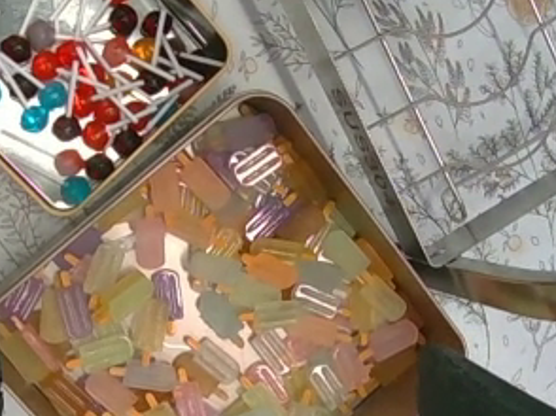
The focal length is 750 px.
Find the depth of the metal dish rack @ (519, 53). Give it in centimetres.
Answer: 44.4 cm.
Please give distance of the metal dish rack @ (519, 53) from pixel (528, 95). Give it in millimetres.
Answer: 24 mm.
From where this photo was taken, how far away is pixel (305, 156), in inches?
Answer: 15.3 in.
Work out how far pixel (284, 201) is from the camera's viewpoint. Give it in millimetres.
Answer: 397 mm.
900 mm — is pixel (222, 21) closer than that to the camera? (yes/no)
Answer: Yes.
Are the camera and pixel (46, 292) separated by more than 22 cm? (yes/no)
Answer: Yes.
